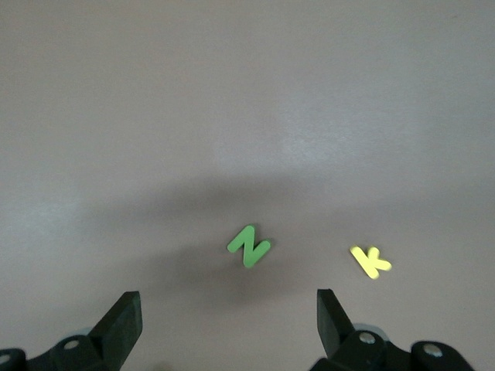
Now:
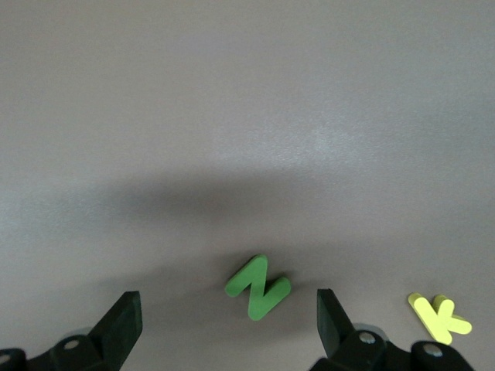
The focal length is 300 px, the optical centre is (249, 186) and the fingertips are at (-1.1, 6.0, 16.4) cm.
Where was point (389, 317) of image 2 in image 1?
[337, 260]
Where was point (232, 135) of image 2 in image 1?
[227, 146]
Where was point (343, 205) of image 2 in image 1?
[303, 189]
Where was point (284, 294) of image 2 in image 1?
[266, 249]
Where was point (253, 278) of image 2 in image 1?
[245, 239]
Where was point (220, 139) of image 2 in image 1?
[219, 149]
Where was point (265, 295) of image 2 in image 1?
[254, 251]
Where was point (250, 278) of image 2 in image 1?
[244, 240]
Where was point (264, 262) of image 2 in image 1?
[252, 229]
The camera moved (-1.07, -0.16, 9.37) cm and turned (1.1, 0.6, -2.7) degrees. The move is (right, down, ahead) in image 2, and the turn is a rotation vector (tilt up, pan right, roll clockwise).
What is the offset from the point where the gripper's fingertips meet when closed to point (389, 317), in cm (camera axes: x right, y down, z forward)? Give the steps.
Match in image 1: (337, 260)
Lens distortion: small
Corrected for the turn = (337, 260) rotated by (-1.1, -0.6, 2.7) degrees = (330, 270)
Disparity in x = 330 - 389 = -59 px
Pixels from centre = 330 - 249 = 81 px
Depth = (focal length * move right - pixels from centre * move ahead) / disparity = (300 * (-1.07) - 81 * 9.37) / (-59) = (-321 - 758.97) / (-59) = -1079.97 / (-59) = 18.3 cm
Right of the camera ≈ 8.7 cm
Down from the camera ≈ 8.1 cm
Offset = (right, down, depth) - fingertips = (8.7, 8.1, 18.3) - (-1.1, 6.0, 16.4) = (9.8, 2.1, 1.9) cm
Is that point where the fingertips would close? no
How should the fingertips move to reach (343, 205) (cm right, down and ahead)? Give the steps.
Match in image 1: (303, 189)
Lens distortion: small
Corrected for the turn = (303, 189) rotated by (-1.1, -0.6, 2.7) degrees = (299, 197)
Disparity in x = 299 - 343 = -44 px
Pixels from centre = 299 - 249 = 50 px
Depth = (focal length * move right - pixels from centre * move ahead) / disparity = (300 * (-1.07) - 50 * 9.37) / (-44) = (-321 - 468.5) / (-44) = -789.5 / (-44) = 17.9 cm
Right of the camera = (x - centre x) * depth / focal length = (343 - 249) * 17.9 / 300 = 5.6 cm
Down from the camera = (y - centre y) * depth / focal length = (205 - 186) * 17.9 / 300 = 1.1 cm
Offset = (right, down, depth) - fingertips = (5.6, 1.1, 17.9) - (-1.1, 6.0, 16.4) = (6.7, -4.9, 1.5) cm
Is that point where the fingertips would close? no
